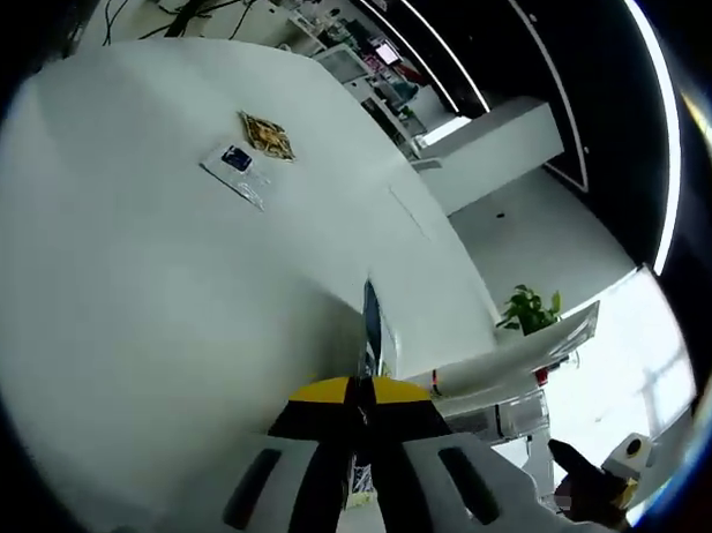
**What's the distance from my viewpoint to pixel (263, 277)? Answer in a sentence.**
Pixel (263, 277) appears at a camera distance of 14.5 centimetres.

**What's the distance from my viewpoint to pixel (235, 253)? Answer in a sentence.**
Pixel (235, 253) appears at a camera distance of 13.5 centimetres.

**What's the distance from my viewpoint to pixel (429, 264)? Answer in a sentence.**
Pixel (429, 264) appears at a camera distance of 46.9 centimetres.

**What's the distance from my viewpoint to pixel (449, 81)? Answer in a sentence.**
Pixel (449, 81) appears at a camera distance of 412.7 centimetres.

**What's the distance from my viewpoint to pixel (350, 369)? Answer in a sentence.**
Pixel (350, 369) appears at a camera distance of 16.7 centimetres.

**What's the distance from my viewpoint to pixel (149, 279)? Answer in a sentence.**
Pixel (149, 279) appears at a camera distance of 8.5 centimetres.

